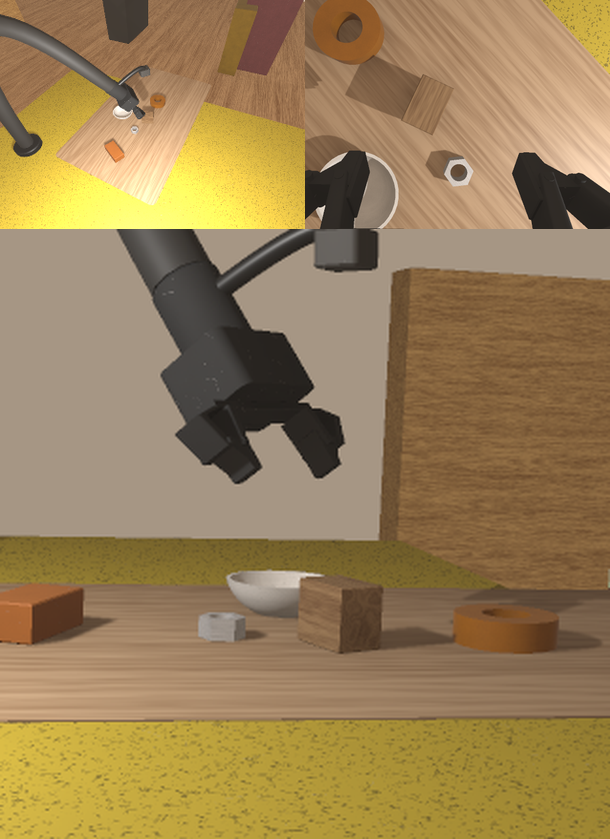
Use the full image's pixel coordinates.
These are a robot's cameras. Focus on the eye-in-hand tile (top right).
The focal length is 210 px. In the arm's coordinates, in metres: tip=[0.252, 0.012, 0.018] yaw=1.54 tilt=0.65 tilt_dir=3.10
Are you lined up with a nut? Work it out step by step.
Nut: at (460, 179)
Where the gripper would land if lowered straight down: (434, 138)
Error right in the image: about 0.025 m
Error up in the image: about -0.039 m
Image right, in the arm's axes = (cos(yaw), sin(yaw)) = (cos(1.54), sin(1.54)) = (0.031, 1.000)
Image up, in the arm's axes = (-sin(yaw), cos(yaw)) = (-1.000, 0.031)
Move = error right * image right + error up * image up = 0.025 * (0.031, 1.000) + (-0.039) * (-1.000, 0.031) = (0.040, 0.024) m
Target = tip + move = (0.252, 0.012) + (0.040, 0.024) = (0.292, 0.036) m
Length of the move = sqrt(0.040^2 + 0.024^2) = 0.047 m
Lined up (within 0.02 m)? 0.047 >= 0.02, so no
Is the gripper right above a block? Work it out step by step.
Block: at (427, 104)
Where the gripper would land if lowered straight down: (434, 138)
Error right in the image: about -0.008 m
Error up in the image: about 0.035 m
Image right, in the arm's axes = (cos(yaw), sin(yaw)) = (cos(1.54), sin(1.54)) = (0.031, 1.000)
Image up, in the arm's axes = (-sin(yaw), cos(yaw)) = (-1.000, 0.031)
Move = error right * image right + error up * image up = -0.008 * (0.031, 1.000) + 0.035 * (-1.000, 0.031) = (-0.035, -0.007) m
Target = tip + move = (0.252, 0.012) + (-0.035, -0.007) = (0.217, 0.005) m
Length of the move = sqrt((-0.035)^2 + (-0.007)^2) = 0.036 m
Lined up (within 0.02 m)? 0.036 >= 0.02, so no
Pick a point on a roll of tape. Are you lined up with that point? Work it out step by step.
Roll of tape: at (344, 13)
Where the gripper would land if lowered straight down: (434, 138)
Error right in the image: about -0.095 m
Error up in the image: about 0.128 m
Image right, in the arm's axes = (cos(yaw), sin(yaw)) = (cos(1.54), sin(1.54)) = (0.031, 1.000)
Image up, in the arm's axes = (-sin(yaw), cos(yaw)) = (-1.000, 0.031)
Move = error right * image right + error up * image up = -0.095 * (0.031, 1.000) + 0.128 * (-1.000, 0.031) = (-0.131, -0.091) m
Target = tip + move = (0.252, 0.012) + (-0.131, -0.091) = (0.121, -0.079) m
Length of the move = sqrt((-0.131)^2 + (-0.091)^2) = 0.160 m
Lined up (within 0.02 m)? 0.160 >= 0.02, so no
